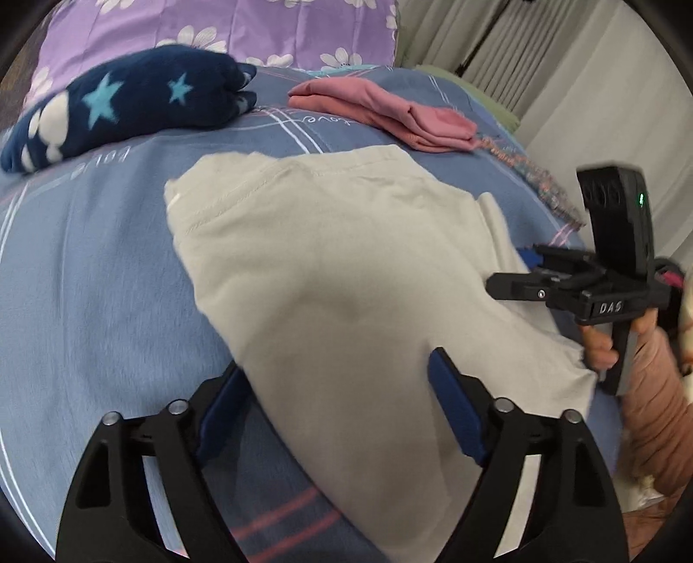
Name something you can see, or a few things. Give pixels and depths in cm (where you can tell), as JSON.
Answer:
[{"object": "beige garment", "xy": [328, 277], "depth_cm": 12.3}, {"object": "folded navy star-print garment", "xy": [129, 103]}, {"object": "folded pink garment", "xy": [390, 113], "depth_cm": 25.1}, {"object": "blue bedspread", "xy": [87, 282]}, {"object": "purple floral pillow", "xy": [225, 26]}]

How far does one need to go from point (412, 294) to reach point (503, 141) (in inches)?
31.68

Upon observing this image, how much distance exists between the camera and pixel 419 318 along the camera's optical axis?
129mm

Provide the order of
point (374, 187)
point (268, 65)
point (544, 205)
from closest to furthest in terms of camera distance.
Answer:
point (374, 187)
point (544, 205)
point (268, 65)

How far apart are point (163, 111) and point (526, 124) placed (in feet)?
4.083

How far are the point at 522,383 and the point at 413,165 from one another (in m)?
0.204

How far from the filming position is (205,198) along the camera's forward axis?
0.381 ft

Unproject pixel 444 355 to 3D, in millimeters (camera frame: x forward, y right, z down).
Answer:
(105, 43, 31)

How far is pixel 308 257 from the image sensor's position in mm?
123

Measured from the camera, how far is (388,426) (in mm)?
96

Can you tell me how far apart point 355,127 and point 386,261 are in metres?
0.215

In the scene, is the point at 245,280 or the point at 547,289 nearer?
the point at 245,280

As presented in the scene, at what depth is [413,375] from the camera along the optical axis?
0.111 m

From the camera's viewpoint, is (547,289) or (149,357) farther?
(547,289)

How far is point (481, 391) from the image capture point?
0.080 m

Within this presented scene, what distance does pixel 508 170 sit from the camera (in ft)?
1.170

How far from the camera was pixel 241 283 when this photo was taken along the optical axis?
4.17 inches

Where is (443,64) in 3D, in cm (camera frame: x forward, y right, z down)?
(94.3, 50.7, -109.8)
